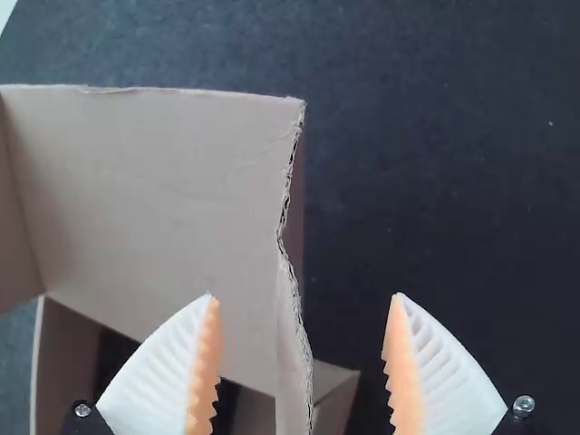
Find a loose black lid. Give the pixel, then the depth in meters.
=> This photo doesn't show any loose black lid.
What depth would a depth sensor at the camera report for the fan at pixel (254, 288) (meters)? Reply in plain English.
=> I don't see the fan anywhere in the frame.
